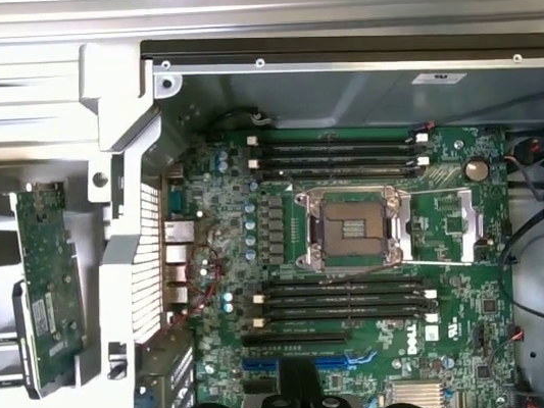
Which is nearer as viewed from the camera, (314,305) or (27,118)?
(314,305)

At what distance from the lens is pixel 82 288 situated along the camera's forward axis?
1.194ft

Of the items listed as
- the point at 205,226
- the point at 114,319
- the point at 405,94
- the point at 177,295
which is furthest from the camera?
the point at 205,226

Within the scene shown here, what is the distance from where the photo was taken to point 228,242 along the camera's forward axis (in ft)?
1.174

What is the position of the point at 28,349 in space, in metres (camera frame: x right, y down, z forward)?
(-0.180, 0.107, 0.286)

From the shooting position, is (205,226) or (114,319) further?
(205,226)

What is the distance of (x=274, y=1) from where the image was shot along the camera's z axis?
0.391 m

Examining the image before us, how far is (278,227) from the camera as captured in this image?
354 millimetres

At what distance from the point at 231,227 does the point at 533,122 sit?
275 mm

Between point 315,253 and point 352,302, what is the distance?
0.055 meters

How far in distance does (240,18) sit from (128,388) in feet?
1.097

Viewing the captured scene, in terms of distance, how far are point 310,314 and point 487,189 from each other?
0.643 ft

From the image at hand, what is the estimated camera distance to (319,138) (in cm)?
36.7

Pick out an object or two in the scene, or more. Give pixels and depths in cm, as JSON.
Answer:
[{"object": "ram", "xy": [47, 268], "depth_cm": 30.7}]

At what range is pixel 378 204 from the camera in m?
0.361

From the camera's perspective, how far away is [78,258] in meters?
0.368

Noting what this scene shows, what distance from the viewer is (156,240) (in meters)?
0.312

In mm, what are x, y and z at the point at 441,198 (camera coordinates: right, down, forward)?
(153, -5, 365)
